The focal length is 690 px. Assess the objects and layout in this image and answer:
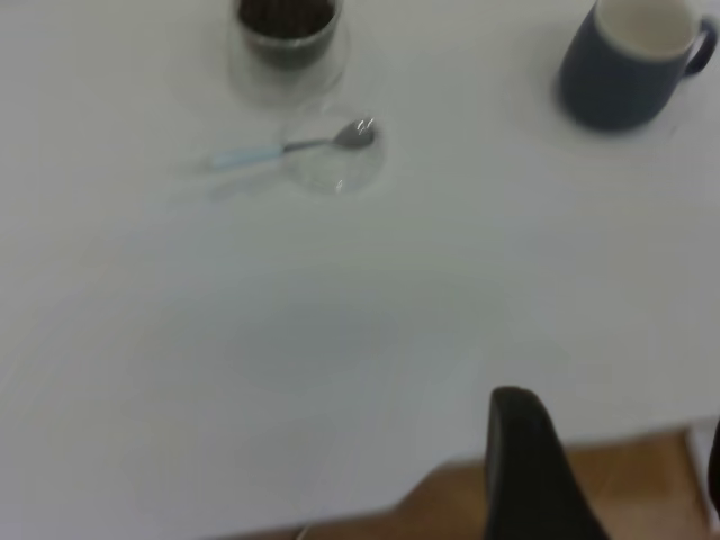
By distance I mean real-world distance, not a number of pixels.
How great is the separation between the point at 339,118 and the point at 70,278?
248mm

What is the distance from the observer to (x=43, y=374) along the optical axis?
0.48 metres

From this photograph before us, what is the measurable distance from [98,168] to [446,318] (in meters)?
0.30

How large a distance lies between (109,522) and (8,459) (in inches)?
3.17

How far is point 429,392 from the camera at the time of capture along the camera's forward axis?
1.604ft

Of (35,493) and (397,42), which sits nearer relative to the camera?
(35,493)

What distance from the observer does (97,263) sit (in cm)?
51.7

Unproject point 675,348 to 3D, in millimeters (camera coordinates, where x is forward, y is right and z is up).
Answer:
(514, 227, -52)

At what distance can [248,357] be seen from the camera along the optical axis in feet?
1.61

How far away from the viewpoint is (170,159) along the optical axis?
1.837 ft

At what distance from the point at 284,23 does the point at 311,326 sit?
0.23 meters

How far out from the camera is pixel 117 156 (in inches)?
21.98

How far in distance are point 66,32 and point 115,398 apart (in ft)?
1.12

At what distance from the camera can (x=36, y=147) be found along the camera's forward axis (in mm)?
557

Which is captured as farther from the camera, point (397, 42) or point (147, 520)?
point (397, 42)

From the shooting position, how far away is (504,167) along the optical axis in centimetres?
57.5

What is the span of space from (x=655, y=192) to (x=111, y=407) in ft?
1.48

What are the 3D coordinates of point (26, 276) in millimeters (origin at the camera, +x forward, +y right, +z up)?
(509, -250, 2)

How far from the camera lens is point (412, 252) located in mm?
535

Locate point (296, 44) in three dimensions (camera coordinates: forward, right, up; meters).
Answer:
(0.511, -0.052, 0.173)
